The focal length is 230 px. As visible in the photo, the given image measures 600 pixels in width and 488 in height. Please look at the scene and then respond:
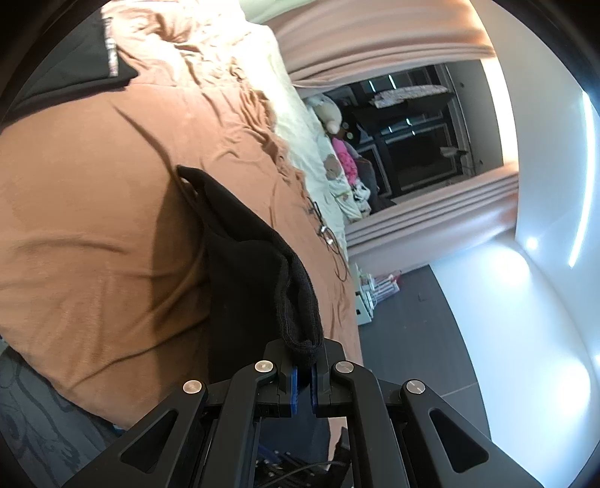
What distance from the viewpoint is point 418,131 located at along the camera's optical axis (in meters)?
2.184

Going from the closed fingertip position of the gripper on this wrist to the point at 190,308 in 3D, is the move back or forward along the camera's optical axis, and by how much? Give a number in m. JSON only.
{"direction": "forward", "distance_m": 0.109}

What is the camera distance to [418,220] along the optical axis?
68.82 inches

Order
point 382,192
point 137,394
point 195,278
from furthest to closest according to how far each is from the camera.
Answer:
point 382,192
point 195,278
point 137,394

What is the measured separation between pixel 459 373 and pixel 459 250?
1264mm

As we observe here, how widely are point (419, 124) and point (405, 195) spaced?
94.0 centimetres

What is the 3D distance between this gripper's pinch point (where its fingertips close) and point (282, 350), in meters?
0.042

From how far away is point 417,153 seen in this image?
7.769 feet

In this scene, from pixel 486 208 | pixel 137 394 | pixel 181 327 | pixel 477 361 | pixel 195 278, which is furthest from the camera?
pixel 486 208

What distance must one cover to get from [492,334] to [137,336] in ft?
6.813

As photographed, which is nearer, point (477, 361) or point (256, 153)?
point (256, 153)

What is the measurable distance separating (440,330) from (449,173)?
202.5 cm

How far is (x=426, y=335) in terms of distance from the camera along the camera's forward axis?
64.01 inches

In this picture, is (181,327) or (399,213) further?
(399,213)

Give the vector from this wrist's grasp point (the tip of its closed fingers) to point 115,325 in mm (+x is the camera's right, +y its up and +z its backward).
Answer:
(-163, -23, -16)

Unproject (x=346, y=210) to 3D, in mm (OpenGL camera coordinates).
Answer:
(384, 419, -1895)

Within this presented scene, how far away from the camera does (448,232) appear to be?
5.960 feet

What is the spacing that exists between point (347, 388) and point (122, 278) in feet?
0.721

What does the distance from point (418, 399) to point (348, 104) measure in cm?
258.5

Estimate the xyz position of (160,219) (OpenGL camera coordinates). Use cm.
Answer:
(-18.1, 5.2, -25.3)

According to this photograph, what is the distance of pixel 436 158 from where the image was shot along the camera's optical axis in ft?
7.716

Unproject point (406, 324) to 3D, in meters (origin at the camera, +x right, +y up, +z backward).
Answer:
(0.916, -0.562, -1.800)

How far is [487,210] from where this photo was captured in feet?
5.200

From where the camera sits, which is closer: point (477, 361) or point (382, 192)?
point (477, 361)

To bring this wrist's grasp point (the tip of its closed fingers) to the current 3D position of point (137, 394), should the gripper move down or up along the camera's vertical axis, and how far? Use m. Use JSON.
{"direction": "down", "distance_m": 0.086}

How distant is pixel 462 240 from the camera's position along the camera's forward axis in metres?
1.869

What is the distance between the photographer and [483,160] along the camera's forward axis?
1739mm
